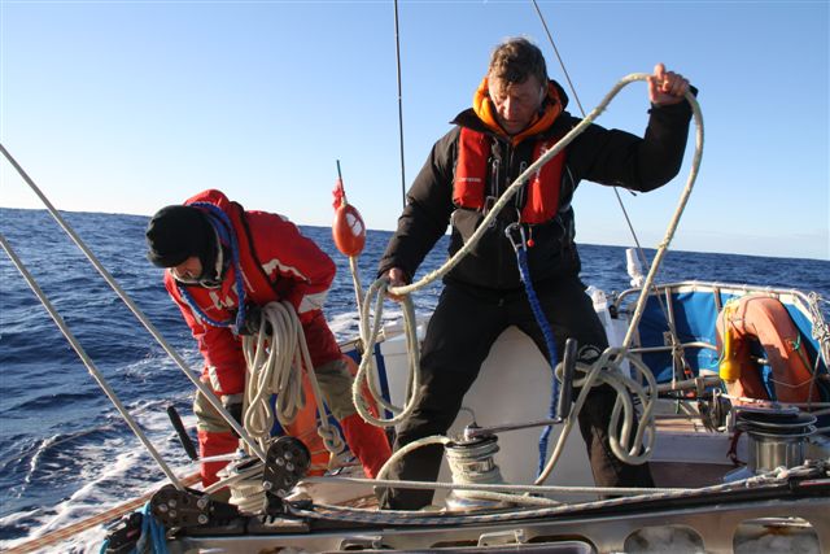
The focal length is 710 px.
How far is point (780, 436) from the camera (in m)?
2.256
